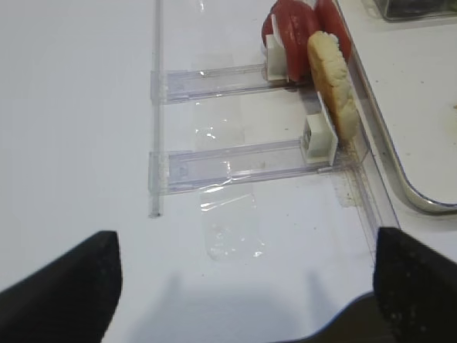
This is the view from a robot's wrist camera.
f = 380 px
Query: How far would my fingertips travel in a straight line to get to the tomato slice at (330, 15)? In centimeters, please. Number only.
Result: 27.6
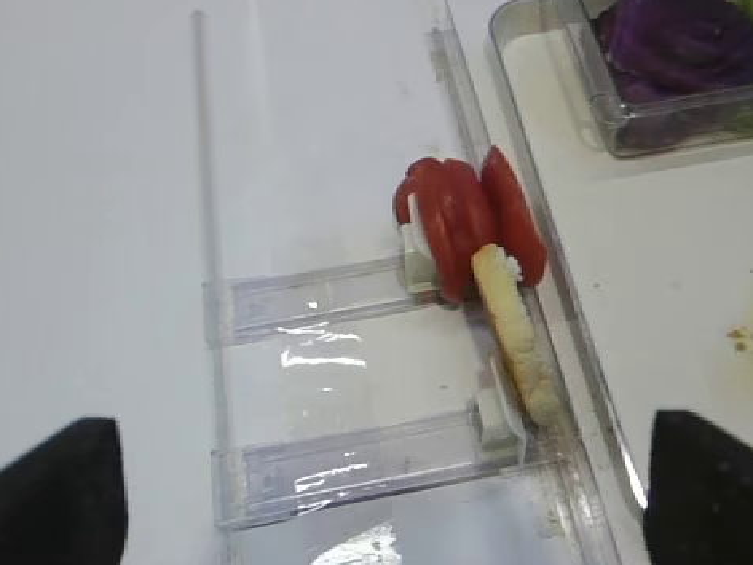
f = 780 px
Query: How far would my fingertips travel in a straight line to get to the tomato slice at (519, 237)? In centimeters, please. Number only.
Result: 28.2
